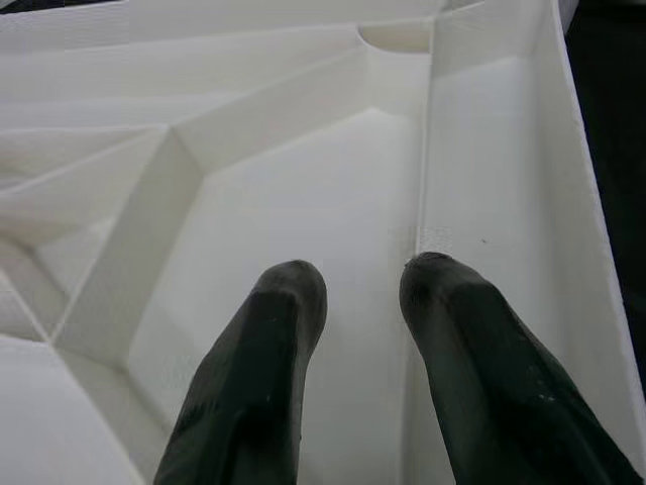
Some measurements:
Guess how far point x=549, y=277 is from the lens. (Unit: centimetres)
12.3 centimeters.

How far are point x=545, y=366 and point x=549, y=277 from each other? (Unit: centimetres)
7.1 centimeters.

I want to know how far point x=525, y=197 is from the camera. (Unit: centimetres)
13.7 centimeters.

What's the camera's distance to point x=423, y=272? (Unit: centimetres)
9.0 centimeters.

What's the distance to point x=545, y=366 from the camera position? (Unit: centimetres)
6.1 centimeters.

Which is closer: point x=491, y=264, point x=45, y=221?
Point x=491, y=264.

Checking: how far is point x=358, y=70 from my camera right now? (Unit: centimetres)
17.1 centimeters.

